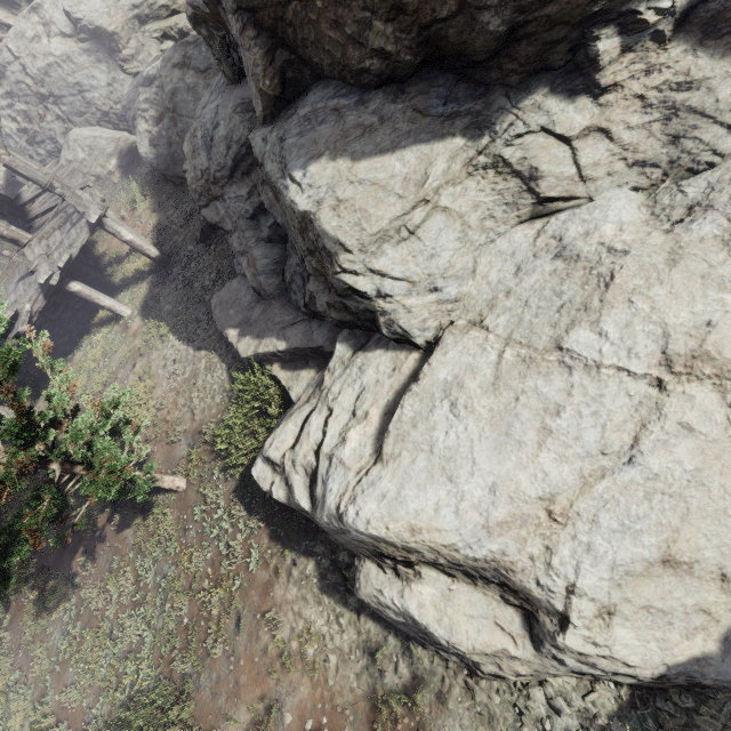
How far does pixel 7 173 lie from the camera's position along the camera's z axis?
77.4ft

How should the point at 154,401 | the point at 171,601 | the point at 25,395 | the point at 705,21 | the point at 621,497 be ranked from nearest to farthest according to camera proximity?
the point at 621,497, the point at 705,21, the point at 25,395, the point at 171,601, the point at 154,401

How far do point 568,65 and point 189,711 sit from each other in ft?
35.2

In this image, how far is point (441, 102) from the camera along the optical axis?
4715mm

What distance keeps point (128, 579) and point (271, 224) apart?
8224 mm

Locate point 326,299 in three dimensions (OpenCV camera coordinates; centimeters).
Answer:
(-61, -102, 570)

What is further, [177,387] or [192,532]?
[177,387]

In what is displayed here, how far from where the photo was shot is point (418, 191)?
4.68 meters

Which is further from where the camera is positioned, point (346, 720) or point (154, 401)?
point (154, 401)

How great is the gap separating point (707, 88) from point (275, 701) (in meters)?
9.62

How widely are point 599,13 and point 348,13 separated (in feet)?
8.89

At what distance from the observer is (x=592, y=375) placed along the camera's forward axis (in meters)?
3.72

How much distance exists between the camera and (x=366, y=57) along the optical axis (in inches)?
181

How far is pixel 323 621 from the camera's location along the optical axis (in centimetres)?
562

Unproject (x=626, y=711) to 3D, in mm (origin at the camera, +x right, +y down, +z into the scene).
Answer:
(2725, 3608, 3816)

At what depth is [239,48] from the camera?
6.43m

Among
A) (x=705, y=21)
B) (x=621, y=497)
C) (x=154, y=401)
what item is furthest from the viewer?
(x=154, y=401)

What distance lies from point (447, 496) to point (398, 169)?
4023 millimetres

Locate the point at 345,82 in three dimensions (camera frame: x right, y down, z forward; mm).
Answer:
(-281, -3970, 5133)

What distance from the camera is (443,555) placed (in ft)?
12.8

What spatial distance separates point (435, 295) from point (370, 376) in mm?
1414

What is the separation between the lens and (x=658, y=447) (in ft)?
11.3

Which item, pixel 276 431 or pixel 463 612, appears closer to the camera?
pixel 463 612
